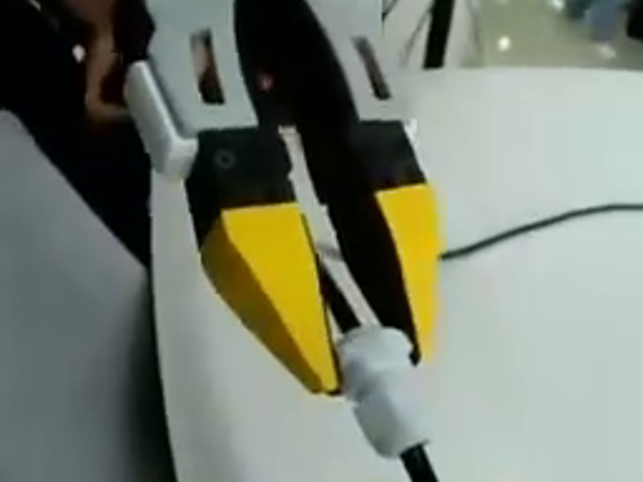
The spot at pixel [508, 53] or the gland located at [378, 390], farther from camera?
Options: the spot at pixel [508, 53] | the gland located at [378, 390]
the spot at pixel [508, 53]
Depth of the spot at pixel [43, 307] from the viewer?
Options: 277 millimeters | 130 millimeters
277 millimeters
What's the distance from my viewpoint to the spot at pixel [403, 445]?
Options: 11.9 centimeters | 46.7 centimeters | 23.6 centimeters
11.9 centimeters
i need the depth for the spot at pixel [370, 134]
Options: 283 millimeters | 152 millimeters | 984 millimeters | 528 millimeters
152 millimeters
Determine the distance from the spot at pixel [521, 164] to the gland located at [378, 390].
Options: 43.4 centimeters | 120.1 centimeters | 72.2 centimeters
43.4 centimeters
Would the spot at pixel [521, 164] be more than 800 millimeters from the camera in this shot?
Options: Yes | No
No
